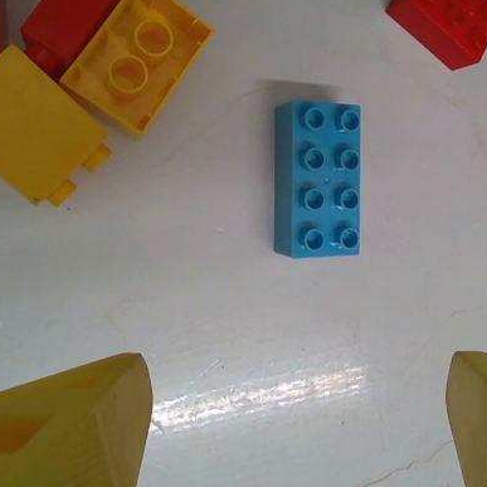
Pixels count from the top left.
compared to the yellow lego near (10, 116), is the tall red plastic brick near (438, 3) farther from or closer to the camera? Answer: farther
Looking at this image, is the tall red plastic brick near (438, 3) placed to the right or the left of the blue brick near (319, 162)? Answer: right
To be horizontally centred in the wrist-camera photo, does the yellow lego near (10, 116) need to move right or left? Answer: right
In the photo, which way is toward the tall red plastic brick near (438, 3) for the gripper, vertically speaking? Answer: up
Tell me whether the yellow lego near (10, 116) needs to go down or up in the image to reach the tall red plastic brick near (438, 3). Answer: up
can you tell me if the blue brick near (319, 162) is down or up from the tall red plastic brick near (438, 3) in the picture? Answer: down
